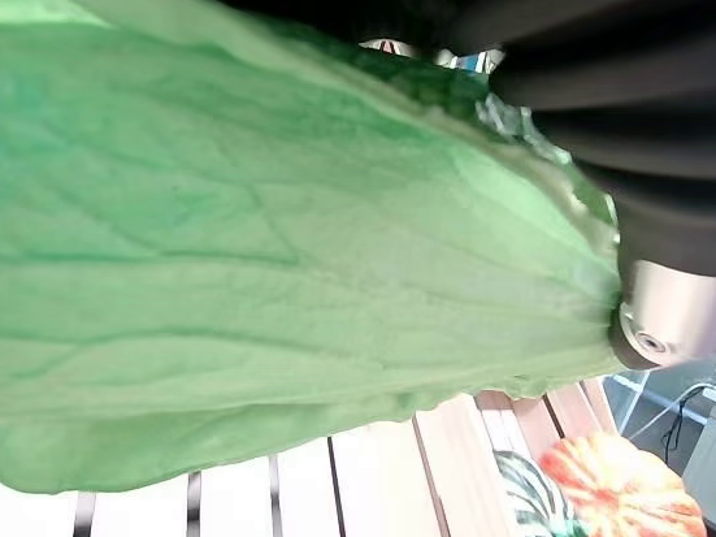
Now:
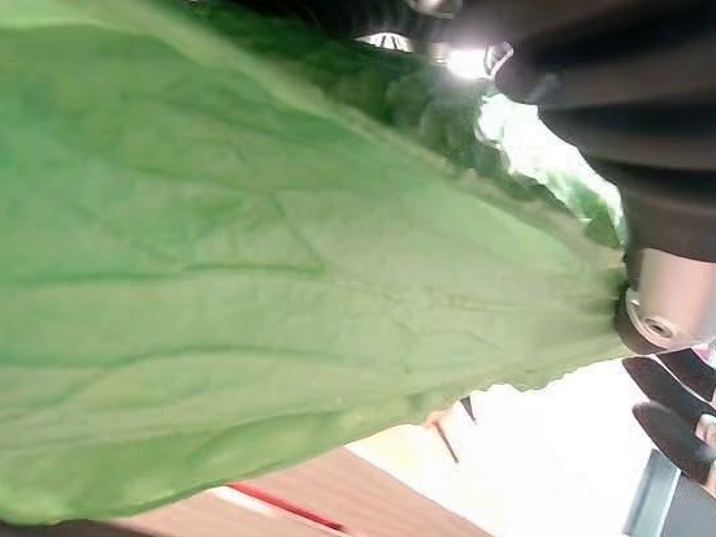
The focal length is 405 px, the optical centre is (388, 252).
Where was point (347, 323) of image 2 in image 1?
moved
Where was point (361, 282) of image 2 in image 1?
moved
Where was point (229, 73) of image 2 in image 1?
moved
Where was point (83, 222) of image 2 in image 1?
moved
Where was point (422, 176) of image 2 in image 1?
moved
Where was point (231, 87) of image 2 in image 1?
moved
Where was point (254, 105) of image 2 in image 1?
moved
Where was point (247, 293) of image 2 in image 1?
moved
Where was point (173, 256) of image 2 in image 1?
moved
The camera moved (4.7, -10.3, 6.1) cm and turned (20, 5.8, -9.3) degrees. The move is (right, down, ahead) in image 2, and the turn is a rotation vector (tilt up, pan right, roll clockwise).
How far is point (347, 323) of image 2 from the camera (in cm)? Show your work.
In image 1: it moved, so can't triangulate
Depth ≈ 8.9 cm
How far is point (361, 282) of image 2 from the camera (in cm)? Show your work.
In image 1: it moved, so can't triangulate
Depth ≈ 8.7 cm
